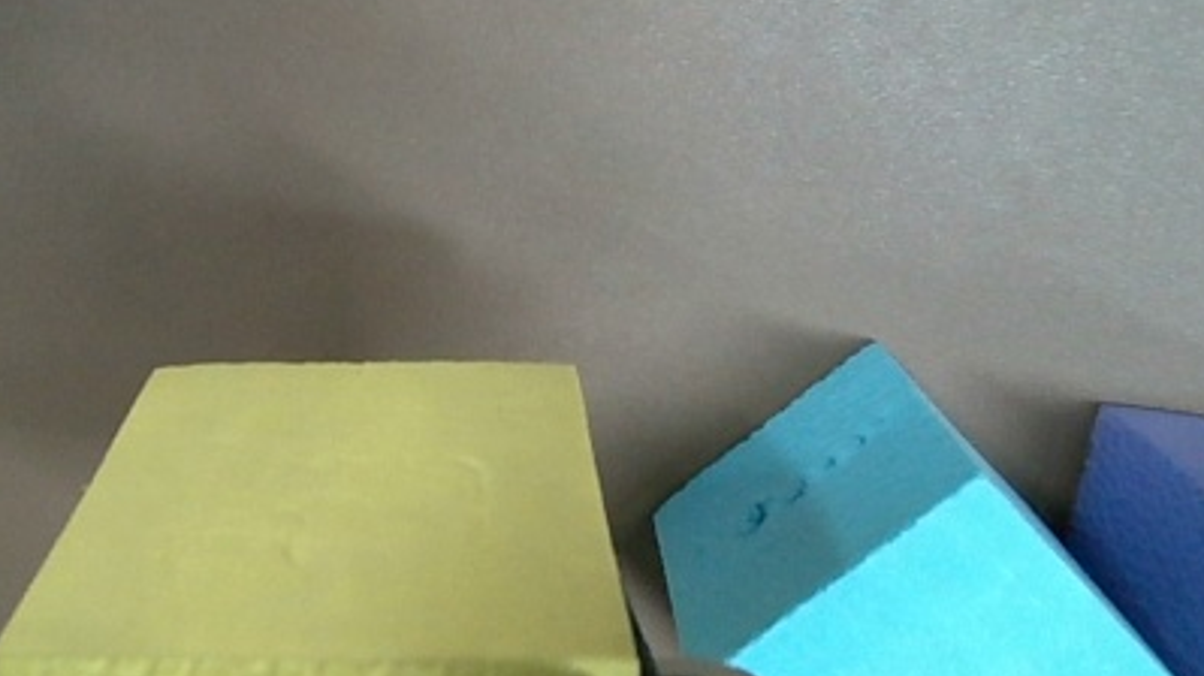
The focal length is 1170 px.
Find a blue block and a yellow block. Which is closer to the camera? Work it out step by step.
Blue block: at (852, 556), depth ≈ 18.4 cm
Yellow block: at (315, 647), depth ≈ 10.8 cm
Compare the depths: 10.8 < 18.4
Answer: yellow block
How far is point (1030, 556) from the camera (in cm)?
17.8
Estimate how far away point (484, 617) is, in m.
0.112
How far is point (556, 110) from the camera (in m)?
0.228
